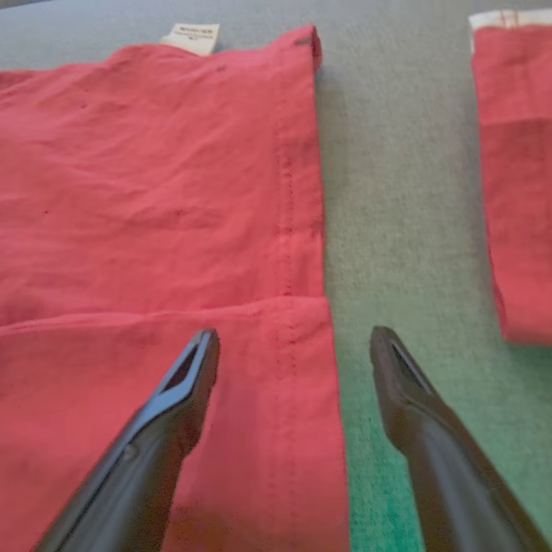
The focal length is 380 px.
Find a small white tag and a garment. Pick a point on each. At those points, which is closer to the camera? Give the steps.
Small white tag: pixel (192, 37), depth ~ 21.2 cm
Garment: pixel (63, 215), depth ~ 14.8 cm
Compare the depths: 14.8 < 21.2
Answer: garment
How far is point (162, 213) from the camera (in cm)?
14.6
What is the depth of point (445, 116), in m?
0.174
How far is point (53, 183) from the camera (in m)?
0.154
